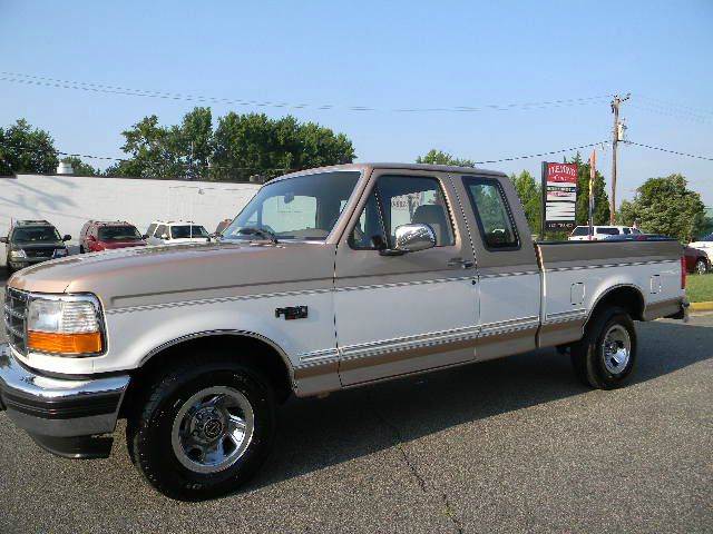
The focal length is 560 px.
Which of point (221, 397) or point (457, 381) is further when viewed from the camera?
point (457, 381)

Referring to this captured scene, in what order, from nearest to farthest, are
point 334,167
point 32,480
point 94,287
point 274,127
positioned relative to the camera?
1. point 94,287
2. point 32,480
3. point 334,167
4. point 274,127

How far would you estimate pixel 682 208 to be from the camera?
43.0 m

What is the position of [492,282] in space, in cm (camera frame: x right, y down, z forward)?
(108, 12, 443)

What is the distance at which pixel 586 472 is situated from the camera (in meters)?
3.64

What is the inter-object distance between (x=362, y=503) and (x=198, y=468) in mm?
978

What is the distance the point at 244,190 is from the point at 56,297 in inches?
1214

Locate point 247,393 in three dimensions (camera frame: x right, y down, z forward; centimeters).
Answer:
(-65, 76, 336)

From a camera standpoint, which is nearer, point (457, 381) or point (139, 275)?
point (139, 275)

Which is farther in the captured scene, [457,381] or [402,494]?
[457,381]

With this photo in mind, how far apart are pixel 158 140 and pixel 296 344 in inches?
3125

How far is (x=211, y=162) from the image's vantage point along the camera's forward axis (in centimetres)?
7819

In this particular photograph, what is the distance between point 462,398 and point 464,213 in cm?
188

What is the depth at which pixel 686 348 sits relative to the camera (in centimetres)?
738

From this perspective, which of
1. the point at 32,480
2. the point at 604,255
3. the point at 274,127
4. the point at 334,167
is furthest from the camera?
the point at 274,127

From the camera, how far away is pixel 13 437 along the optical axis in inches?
167

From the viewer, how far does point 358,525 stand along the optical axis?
9.86 feet

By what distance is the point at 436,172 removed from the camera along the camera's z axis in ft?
14.5

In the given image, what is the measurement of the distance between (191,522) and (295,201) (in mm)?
2350

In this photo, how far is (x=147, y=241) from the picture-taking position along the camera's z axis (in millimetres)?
20922

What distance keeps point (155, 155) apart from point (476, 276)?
79.1 metres

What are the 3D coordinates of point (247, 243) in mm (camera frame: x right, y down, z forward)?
(-772, -170, 3969)

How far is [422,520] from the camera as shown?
3055 mm
